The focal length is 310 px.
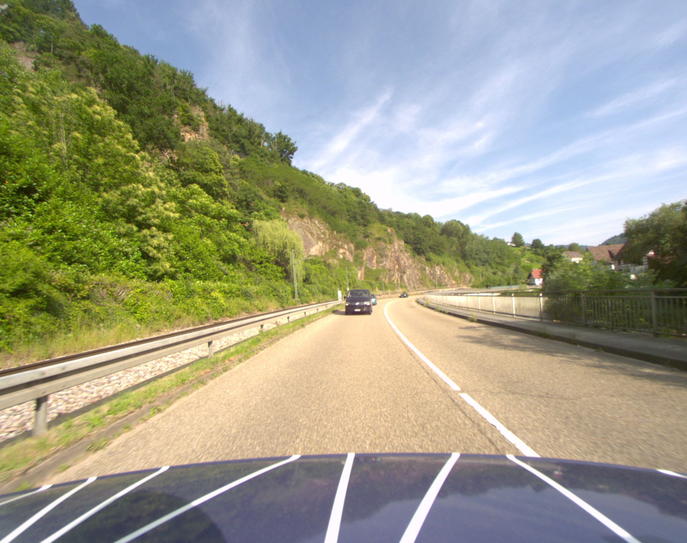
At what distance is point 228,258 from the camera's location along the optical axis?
34.2m

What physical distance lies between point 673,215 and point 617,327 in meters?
53.0

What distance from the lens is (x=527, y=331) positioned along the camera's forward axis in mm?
10711

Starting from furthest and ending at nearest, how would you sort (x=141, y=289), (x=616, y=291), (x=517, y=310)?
(x=141, y=289), (x=517, y=310), (x=616, y=291)

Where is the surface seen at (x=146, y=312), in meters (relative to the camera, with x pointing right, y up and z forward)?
(-8.60, -1.84, 13.66)

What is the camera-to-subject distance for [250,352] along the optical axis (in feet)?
26.7

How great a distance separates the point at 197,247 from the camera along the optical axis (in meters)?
26.7

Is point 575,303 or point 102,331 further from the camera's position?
point 102,331

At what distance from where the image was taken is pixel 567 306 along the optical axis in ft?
34.8

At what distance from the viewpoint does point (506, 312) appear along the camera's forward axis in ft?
49.8

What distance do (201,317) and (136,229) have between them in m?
7.41

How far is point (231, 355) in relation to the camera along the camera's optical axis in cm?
789

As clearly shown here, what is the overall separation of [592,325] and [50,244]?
20310 mm

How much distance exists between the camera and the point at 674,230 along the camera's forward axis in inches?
1715

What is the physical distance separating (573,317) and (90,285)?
17.7 m

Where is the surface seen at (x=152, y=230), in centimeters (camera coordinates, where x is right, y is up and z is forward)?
(-1423, 297, 2385)

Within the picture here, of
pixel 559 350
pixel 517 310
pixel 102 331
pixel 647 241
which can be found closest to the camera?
pixel 559 350

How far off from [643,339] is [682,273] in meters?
53.0

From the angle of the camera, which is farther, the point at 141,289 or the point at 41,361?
the point at 141,289

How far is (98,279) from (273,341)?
1101 centimetres

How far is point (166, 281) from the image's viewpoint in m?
21.8

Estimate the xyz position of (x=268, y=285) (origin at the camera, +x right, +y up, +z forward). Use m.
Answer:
(-8.17, -1.70, 34.27)

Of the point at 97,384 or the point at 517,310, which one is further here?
the point at 517,310
